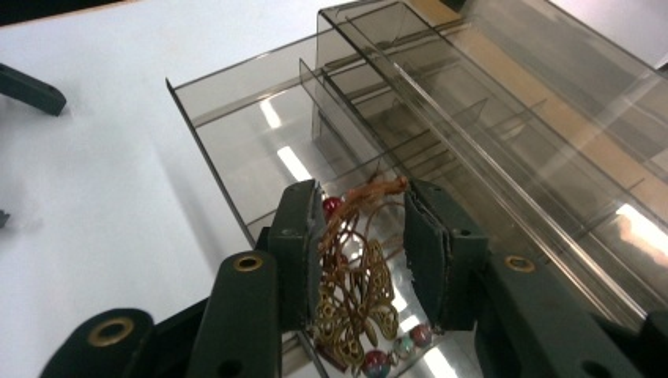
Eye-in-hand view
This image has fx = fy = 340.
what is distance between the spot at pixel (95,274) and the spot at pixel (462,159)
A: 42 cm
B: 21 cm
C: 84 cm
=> B
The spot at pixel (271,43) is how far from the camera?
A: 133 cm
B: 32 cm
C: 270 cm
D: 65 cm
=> B
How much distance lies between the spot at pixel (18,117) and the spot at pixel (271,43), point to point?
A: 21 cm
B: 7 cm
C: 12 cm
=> A
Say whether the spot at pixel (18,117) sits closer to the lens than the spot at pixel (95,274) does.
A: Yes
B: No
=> B
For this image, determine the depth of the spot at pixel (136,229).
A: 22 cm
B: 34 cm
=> A
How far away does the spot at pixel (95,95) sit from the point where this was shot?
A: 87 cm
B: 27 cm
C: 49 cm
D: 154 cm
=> B
